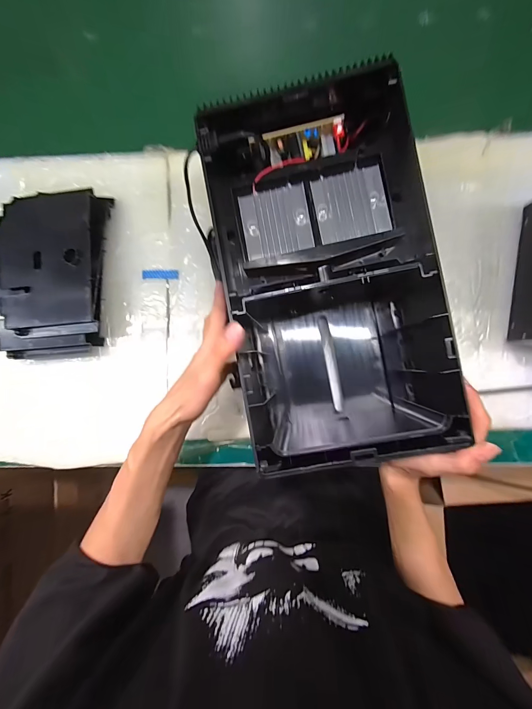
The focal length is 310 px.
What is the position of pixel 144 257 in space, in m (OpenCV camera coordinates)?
(-0.165, -0.133, 0.429)

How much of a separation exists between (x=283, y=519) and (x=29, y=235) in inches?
19.63

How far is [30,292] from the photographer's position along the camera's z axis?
394mm

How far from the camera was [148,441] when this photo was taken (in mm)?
300

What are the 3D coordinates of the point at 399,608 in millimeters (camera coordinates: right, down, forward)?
(138, 262, 324)

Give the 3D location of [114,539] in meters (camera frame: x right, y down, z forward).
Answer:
(-0.151, 0.184, 0.314)

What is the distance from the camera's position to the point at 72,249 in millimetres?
387

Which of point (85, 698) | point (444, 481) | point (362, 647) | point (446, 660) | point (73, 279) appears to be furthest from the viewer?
point (444, 481)

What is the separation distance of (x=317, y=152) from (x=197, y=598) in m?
0.462

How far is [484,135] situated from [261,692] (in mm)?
623

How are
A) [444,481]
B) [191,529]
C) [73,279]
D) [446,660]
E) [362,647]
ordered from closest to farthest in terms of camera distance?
[362,647]
[446,660]
[73,279]
[191,529]
[444,481]

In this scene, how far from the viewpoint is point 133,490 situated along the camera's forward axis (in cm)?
31.2

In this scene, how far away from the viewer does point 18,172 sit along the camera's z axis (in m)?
0.438

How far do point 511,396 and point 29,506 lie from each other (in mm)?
920

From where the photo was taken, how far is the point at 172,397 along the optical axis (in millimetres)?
305

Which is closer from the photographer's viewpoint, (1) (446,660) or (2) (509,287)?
(1) (446,660)

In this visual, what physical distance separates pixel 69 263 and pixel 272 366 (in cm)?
28.0

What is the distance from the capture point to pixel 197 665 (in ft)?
0.709

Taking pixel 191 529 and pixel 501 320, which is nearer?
pixel 501 320

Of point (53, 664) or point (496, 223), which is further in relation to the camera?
point (496, 223)

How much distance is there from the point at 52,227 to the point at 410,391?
0.491 meters

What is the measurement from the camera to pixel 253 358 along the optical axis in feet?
1.316

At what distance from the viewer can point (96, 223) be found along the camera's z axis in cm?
39.8
